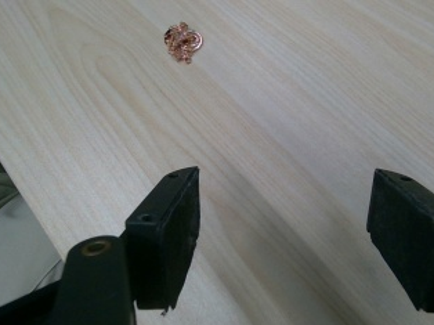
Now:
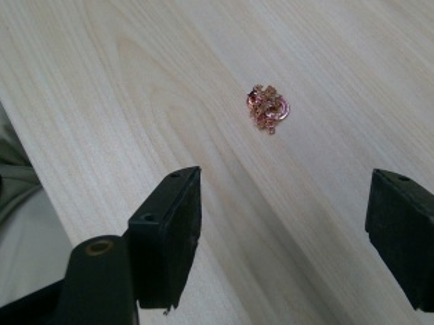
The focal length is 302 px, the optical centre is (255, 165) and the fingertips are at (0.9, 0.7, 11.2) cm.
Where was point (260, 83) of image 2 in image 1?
[175, 23]
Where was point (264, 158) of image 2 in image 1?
[187, 88]
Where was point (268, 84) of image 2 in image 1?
[182, 23]
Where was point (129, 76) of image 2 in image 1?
[60, 38]
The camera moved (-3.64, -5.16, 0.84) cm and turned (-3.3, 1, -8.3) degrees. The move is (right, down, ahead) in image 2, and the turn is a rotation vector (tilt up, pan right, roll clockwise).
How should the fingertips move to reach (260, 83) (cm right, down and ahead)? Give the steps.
Match in image 1: (175, 23)
Lens distortion: small
With the camera's turn undone = (175, 23) rotated by (3.3, -1, 8.3) degrees = (190, -10)
Parallax in y = -10 − 83 = -93 px
Pixels from centre = -10 − 165 = -175 px
Depth = (focal length × move down − pixels from centre × move ahead) / parallax = (302 × (-5.16) − (-175) × 0.84) / (-93) = (-1558.32 − (-147)) / (-93) = -1411.32 / (-93) = 15.2 cm
Right of the camera = (x − centre x) × depth / focal length = (260 − 255) × 15.2 / 302 = 0.3 cm
Down from the camera = (y − centre y) × depth / focal length = (83 − 165) × 15.2 / 302 = -4.1 cm
Offset = (right, down, depth) − fingertips = (0.3, -4.1, 15.2) − (0.9, 0.7, 11.2) = (-0.6, -4.8, 4.0) cm
Between the fingers? no
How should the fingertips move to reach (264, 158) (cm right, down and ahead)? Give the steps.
Match in image 1: (187, 88)
Lens distortion: small
With the camera's turn undone = (187, 88) rotated by (3.3, -1, 8.3) degrees = (194, 59)
Parallax in y = 59 − 158 = -99 px
Pixels from centre = 59 − 165 = -106 px
Depth = (focal length × move down − pixels from centre × move ahead) / parallax = (302 × (-5.16) − (-106) × 0.84) / (-99) = (-1558.32 − (-89.04)) / (-99) = -1469.28 / (-99) = 14.8 cm
Right of the camera = (x − centre x) × depth / focal length = (264 − 255) × 14.8 / 302 = 0.4 cm
Down from the camera = (y − centre y) × depth / focal length = (158 − 165) × 14.8 / 302 = -0.3 cm
Offset = (right, down, depth) − fingertips = (0.4, -0.3, 14.8) − (0.9, 0.7, 11.2) = (-0.5, -1.0, 3.6) cm
Between the fingers? no
